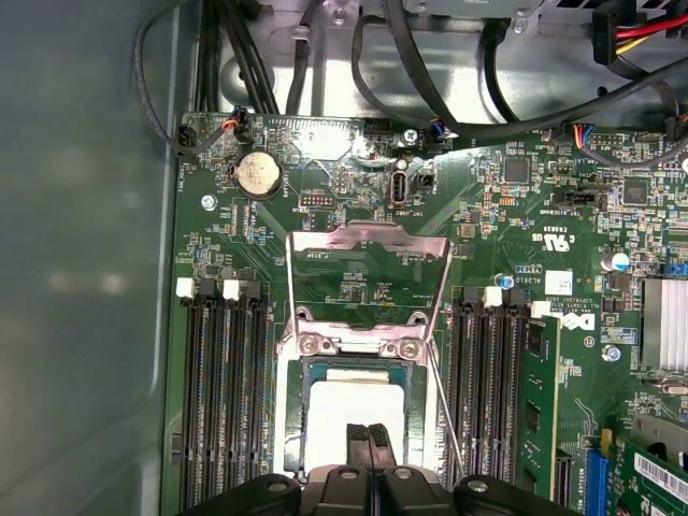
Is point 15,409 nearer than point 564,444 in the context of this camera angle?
Yes

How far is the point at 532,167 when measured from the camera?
0.204 meters

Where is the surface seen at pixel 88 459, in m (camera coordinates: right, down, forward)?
(-0.089, 0.068, 0.146)

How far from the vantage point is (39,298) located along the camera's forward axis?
117 mm

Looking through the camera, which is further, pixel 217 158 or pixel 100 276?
pixel 217 158

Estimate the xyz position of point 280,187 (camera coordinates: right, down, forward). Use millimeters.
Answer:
(-31, -36, 203)

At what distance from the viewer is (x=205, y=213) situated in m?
0.203

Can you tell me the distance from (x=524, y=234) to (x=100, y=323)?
0.184 meters

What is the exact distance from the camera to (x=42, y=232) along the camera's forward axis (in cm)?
11.6

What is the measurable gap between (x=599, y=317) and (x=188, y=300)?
192 mm

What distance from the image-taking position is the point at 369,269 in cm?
20.2

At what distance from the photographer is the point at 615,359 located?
0.199 meters

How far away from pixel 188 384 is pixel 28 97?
135 millimetres

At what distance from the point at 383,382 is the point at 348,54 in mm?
165

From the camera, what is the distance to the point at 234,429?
199 millimetres

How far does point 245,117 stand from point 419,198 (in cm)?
8.9

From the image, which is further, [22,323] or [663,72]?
[663,72]

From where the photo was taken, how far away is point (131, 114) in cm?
16.4

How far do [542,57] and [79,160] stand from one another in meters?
0.218

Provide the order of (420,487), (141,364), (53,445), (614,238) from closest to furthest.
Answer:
1. (420,487)
2. (53,445)
3. (141,364)
4. (614,238)

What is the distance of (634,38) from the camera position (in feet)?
0.547

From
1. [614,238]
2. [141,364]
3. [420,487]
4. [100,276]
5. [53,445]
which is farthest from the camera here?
[614,238]

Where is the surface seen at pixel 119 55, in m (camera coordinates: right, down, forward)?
(-0.081, -0.075, 0.152)
